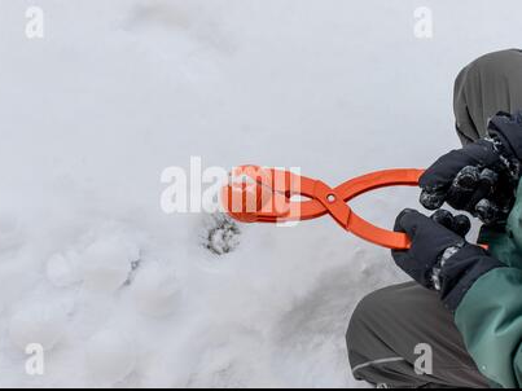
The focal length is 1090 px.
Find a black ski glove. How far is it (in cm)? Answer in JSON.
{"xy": [441, 254], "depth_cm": 131.5}
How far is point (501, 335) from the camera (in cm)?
120.9
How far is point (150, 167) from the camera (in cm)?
167.0
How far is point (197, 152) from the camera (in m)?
1.686
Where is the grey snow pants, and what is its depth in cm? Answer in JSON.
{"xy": [400, 337], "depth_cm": 142.3}
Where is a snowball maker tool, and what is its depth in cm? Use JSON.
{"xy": [319, 202], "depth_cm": 146.0}
